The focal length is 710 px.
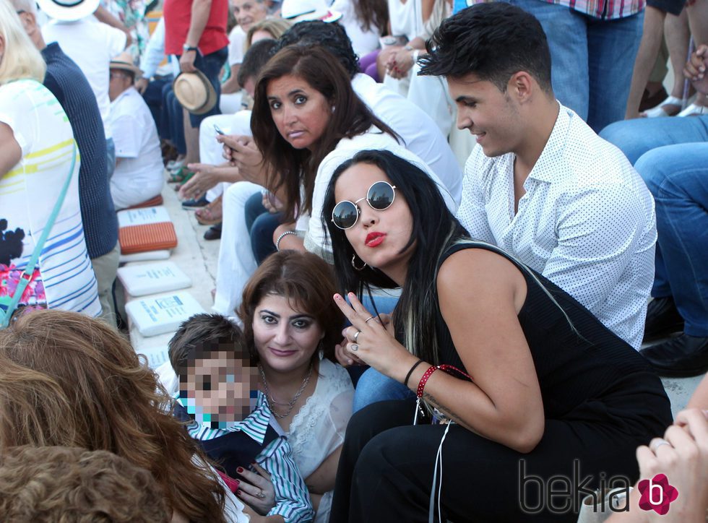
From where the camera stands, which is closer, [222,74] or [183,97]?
[183,97]

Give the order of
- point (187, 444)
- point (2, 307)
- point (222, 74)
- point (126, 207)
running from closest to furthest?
point (187, 444)
point (2, 307)
point (126, 207)
point (222, 74)

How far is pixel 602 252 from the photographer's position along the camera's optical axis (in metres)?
1.89

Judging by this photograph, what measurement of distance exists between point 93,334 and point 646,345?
210 centimetres

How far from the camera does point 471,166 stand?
92.6 inches

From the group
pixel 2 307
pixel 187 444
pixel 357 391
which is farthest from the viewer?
pixel 2 307

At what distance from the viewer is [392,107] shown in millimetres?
2955

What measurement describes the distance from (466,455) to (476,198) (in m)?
1.05

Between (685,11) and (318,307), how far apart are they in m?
2.56

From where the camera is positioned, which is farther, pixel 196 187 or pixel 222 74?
pixel 222 74

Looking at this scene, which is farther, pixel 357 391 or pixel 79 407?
pixel 357 391

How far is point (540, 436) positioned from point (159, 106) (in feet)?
21.7

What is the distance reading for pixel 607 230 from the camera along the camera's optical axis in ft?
6.10

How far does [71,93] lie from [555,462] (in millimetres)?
2852

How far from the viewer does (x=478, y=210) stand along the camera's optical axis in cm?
235

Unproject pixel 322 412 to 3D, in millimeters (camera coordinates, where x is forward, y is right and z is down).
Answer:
(2227, -99, 472)

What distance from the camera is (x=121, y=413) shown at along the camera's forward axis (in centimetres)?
132

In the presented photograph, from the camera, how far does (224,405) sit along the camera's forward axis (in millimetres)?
2012

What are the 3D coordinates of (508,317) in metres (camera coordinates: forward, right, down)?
(1.48, 0.32, 0.12)

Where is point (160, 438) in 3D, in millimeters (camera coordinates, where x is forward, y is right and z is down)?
(1380, -376, 345)

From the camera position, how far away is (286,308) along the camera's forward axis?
2213 mm

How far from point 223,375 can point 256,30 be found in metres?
3.15

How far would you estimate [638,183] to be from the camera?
1960 millimetres
